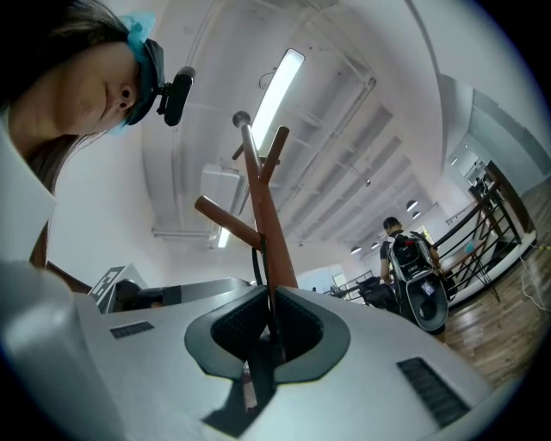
How far off is pixel [293, 221] from whoever took this picture? Answer in feet. No need to be exact. Say it as you would aloud. Answer: fourteen feet
Compute the depth of pixel [283, 170] in camera coordinates. Answer in feet. No need to be exact. Say it as you would aloud. Answer: eight feet
depth from camera for pixel [248, 207]
Answer in feet. No need to be exact. Say it as you would aloud. Answer: ten feet
